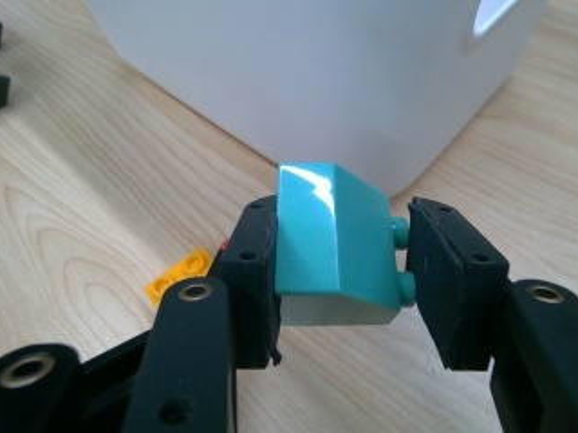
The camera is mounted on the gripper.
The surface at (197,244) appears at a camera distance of 20.9 centimeters.
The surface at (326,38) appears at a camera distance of 11.8 centimeters.
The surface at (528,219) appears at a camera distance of 18.9 centimeters.
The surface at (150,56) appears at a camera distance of 23.4 centimeters.
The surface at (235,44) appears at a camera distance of 15.4 centimeters.
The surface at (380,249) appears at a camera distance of 9.6 centimeters.
